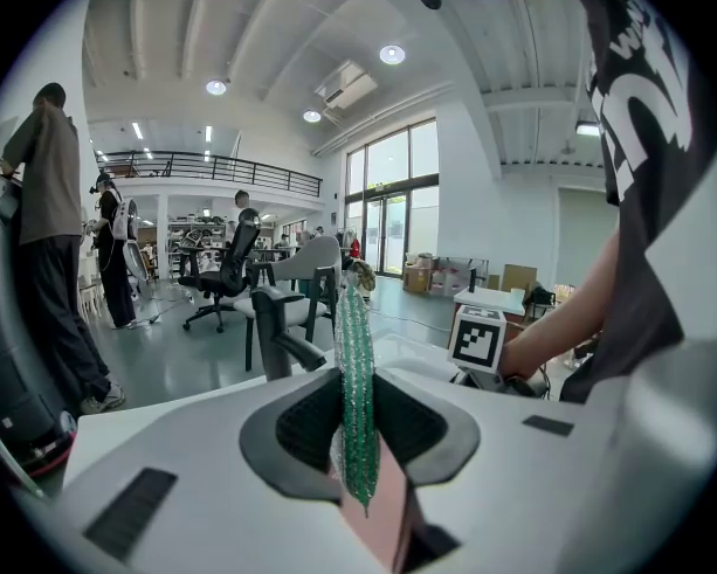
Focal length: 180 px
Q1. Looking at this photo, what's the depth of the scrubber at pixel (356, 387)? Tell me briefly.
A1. Somewhere near 0.09 m.

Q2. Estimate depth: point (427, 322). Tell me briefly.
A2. Around 1.87 m.

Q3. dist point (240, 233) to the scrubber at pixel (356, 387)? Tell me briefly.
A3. Somewhere around 1.51 m.

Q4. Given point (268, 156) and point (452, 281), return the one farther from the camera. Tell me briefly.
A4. Point (268, 156) is the farther one.

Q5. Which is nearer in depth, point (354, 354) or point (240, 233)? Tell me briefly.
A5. point (354, 354)

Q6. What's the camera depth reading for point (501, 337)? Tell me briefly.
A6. Its depth is about 0.17 m.

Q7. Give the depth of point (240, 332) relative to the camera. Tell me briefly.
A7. That's 1.29 m.

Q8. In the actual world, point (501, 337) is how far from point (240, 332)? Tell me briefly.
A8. Roughly 1.64 m in a straight line.

